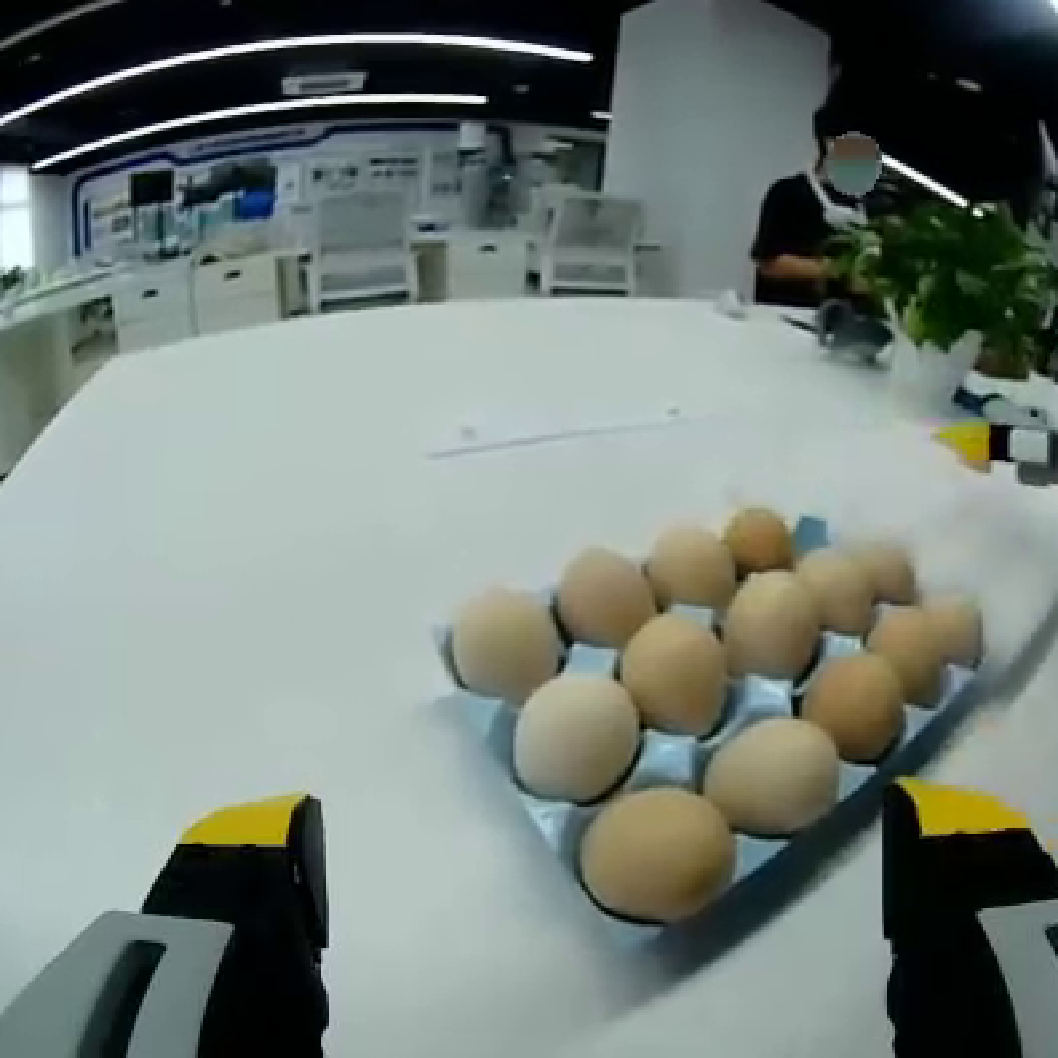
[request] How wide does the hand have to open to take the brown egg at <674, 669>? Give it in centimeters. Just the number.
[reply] 3.8
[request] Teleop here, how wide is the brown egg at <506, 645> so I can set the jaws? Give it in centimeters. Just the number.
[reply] 4.1
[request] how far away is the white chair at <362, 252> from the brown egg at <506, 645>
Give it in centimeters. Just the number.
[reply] 239.1
